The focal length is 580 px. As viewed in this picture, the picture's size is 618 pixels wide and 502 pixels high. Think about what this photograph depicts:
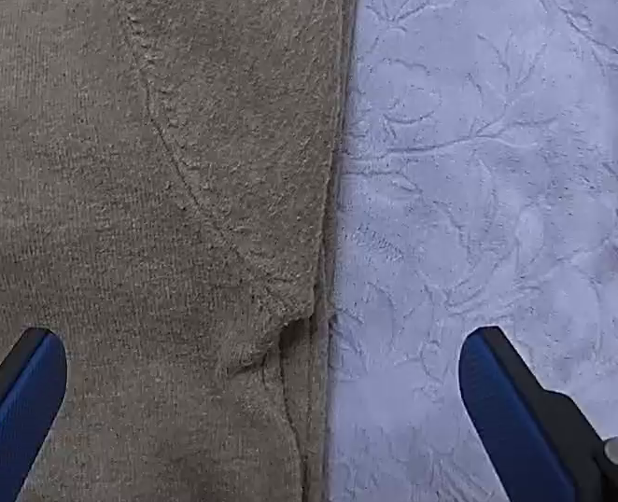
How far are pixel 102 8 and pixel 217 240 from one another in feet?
0.34

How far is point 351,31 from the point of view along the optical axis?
20.3cm

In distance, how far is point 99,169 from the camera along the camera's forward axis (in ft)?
0.66

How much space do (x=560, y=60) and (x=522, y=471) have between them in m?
0.17

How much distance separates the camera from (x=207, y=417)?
0.632 ft

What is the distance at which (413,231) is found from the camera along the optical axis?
200 millimetres

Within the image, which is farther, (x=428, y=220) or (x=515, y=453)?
(x=428, y=220)

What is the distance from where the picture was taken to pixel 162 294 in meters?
0.20

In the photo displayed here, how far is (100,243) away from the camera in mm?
199

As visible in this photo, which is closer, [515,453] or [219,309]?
[515,453]

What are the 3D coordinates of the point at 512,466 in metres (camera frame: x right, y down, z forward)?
(0.035, 0.037, 0.089)

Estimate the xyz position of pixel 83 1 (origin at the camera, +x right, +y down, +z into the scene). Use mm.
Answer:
(-91, -100, 203)

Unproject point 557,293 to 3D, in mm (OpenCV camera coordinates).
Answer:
(90, 17, 195)

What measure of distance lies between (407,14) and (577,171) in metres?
0.09

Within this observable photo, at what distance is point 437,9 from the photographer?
0.656ft

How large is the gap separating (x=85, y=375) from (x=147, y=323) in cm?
3.2

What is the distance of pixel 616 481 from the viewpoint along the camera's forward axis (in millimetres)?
70

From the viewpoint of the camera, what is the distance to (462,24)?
0.20m

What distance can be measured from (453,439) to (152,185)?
0.470 ft

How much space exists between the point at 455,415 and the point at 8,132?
202 mm

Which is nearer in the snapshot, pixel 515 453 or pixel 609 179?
pixel 515 453
